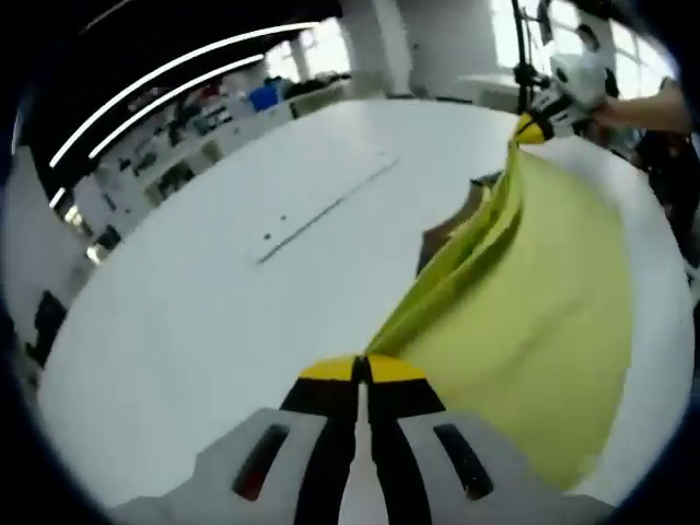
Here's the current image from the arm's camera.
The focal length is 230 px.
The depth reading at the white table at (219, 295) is 0.204 metres.
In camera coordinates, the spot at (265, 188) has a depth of 0.352 metres.
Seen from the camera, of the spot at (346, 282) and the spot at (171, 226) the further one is the spot at (171, 226).
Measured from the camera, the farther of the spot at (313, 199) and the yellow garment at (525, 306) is the spot at (313, 199).
